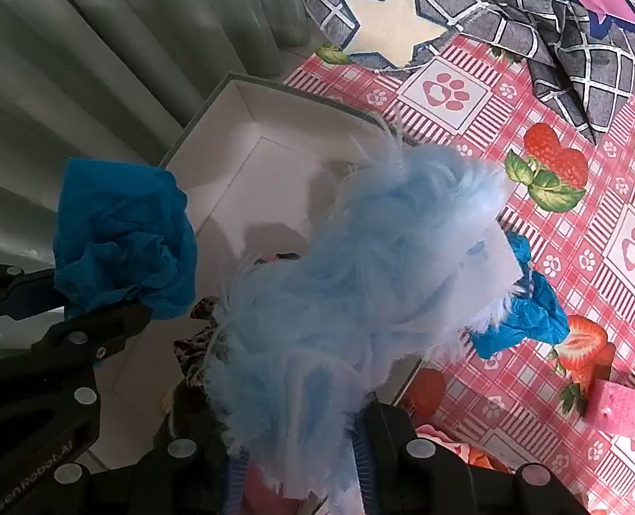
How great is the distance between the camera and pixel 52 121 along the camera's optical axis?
0.503 metres

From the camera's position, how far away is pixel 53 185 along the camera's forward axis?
1.932 feet

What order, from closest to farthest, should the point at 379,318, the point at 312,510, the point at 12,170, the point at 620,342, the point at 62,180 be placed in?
the point at 379,318 → the point at 312,510 → the point at 620,342 → the point at 12,170 → the point at 62,180

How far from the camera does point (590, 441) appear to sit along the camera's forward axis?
0.247 meters

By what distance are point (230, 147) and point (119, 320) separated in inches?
7.95

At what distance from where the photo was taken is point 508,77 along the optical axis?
0.323 meters

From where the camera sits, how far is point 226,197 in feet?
1.072

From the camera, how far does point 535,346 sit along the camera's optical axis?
273 millimetres

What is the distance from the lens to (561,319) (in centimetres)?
23.4

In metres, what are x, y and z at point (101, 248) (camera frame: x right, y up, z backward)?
(-0.079, 0.004, -0.124)

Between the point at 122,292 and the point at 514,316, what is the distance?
0.244 metres

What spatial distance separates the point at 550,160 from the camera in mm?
300

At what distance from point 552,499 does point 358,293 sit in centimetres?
6.7

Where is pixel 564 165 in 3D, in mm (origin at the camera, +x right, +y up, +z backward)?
(232, 89, -298)

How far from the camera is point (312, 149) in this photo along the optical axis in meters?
0.305

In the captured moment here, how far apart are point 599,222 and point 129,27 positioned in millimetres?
734

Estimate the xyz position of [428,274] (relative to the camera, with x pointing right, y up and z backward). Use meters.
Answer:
(0.029, -0.004, -0.095)

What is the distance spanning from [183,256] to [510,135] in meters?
0.308

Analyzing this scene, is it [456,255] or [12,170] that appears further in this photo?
[12,170]

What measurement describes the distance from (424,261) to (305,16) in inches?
41.73

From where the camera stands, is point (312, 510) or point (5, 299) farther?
point (312, 510)

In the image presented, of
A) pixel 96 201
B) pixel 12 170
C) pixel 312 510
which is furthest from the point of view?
pixel 12 170

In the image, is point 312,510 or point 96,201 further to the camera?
point 312,510
